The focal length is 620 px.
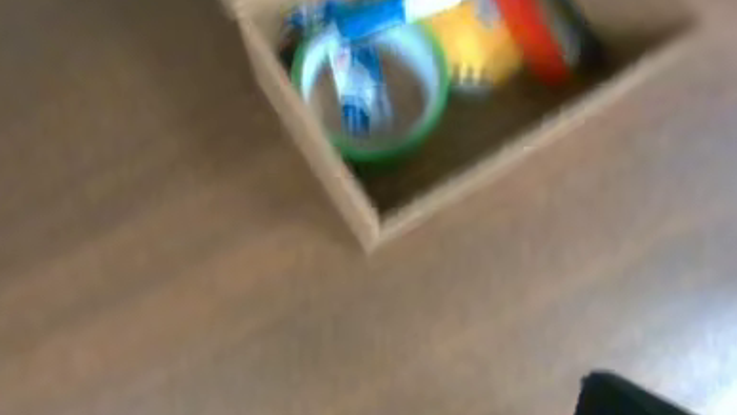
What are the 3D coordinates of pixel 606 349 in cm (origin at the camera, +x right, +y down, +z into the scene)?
(13.8, 8.3, 38.8)

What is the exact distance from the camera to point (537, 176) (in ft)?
1.32

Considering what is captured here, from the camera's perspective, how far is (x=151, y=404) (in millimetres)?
370

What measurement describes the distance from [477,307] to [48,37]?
0.34 metres

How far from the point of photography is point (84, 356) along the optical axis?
37.2 centimetres

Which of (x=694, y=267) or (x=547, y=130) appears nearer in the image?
(x=547, y=130)

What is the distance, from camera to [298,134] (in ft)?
1.23

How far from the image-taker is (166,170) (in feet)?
1.29

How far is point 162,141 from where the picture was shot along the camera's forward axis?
0.40 m

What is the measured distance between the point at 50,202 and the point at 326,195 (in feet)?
0.60

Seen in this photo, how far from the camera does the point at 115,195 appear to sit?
0.39 meters

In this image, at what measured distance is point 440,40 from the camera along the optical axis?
0.39 m

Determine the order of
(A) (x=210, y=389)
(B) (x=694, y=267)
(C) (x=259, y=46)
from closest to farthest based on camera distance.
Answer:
(C) (x=259, y=46)
(A) (x=210, y=389)
(B) (x=694, y=267)

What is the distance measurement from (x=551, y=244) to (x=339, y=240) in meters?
0.13

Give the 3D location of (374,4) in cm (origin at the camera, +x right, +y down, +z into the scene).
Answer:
(0.2, -11.4, 34.8)

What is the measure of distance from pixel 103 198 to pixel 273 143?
0.386 ft

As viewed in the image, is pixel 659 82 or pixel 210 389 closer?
pixel 210 389

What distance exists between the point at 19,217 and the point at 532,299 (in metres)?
0.33

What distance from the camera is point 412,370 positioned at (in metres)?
0.38

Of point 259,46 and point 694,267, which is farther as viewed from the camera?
point 694,267

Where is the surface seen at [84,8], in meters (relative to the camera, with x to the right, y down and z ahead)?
(-0.200, -0.141, 0.409)

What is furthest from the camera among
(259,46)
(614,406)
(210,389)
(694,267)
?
(694,267)

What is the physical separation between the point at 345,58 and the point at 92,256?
20.7cm
